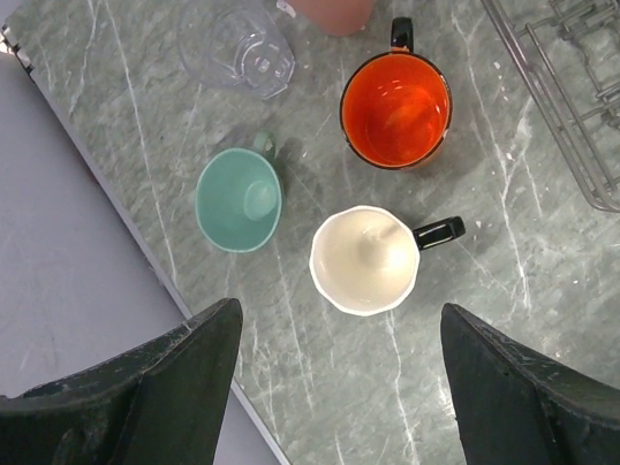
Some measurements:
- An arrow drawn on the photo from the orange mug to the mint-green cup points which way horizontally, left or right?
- left
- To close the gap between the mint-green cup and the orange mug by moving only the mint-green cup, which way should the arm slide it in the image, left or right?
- right
